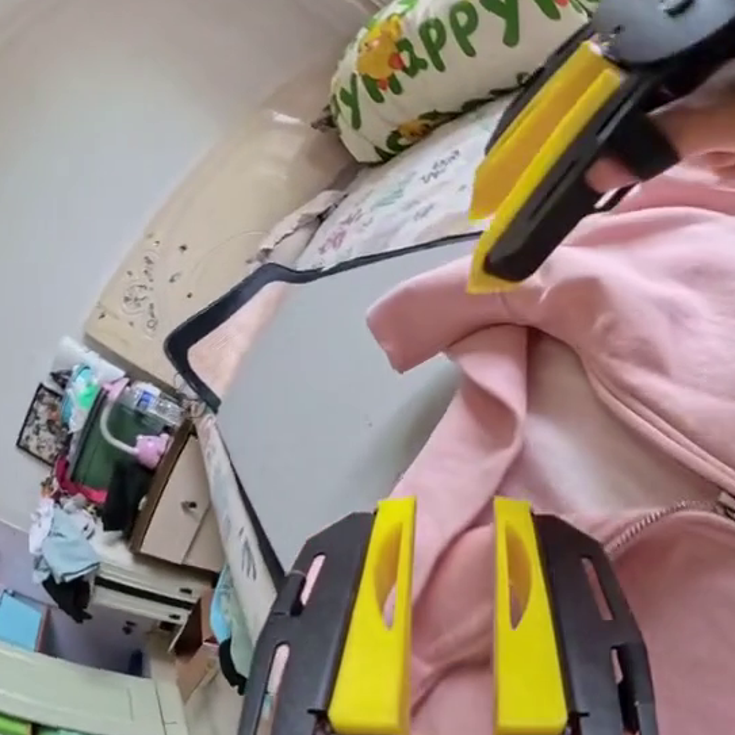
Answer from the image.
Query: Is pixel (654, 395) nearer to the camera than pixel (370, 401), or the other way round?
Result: Pixel (654, 395).
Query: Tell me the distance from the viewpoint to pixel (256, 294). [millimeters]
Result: 1415 millimetres.
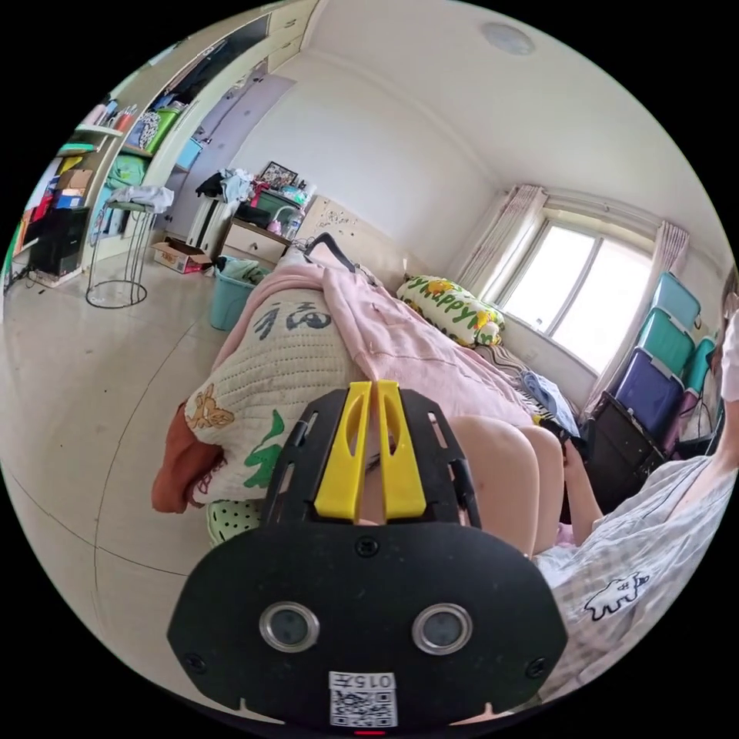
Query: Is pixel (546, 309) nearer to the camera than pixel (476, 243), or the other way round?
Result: Pixel (546, 309).
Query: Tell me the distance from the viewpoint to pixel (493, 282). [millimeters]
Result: 2266 millimetres.
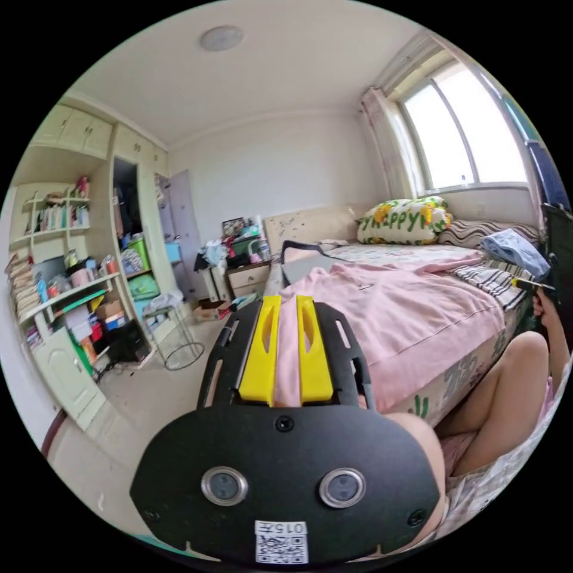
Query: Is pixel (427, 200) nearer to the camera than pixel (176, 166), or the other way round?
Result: Pixel (427, 200).
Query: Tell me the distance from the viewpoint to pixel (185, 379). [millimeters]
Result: 1061 millimetres.
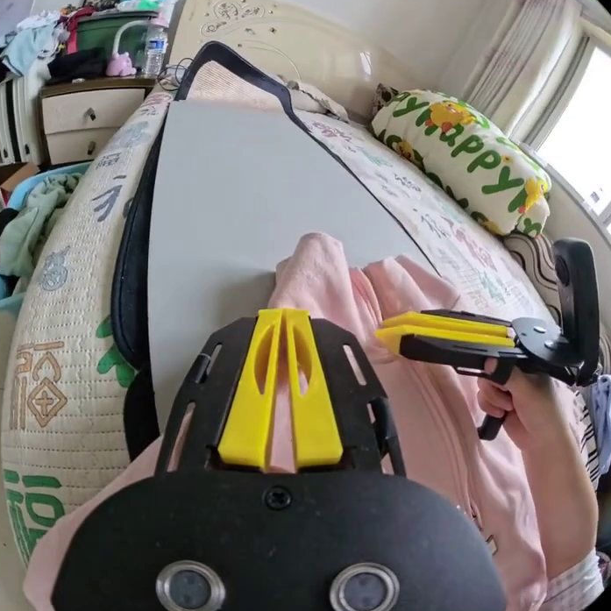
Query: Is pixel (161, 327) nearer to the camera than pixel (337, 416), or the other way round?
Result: Pixel (337, 416).
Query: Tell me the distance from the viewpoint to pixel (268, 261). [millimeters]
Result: 293 millimetres.
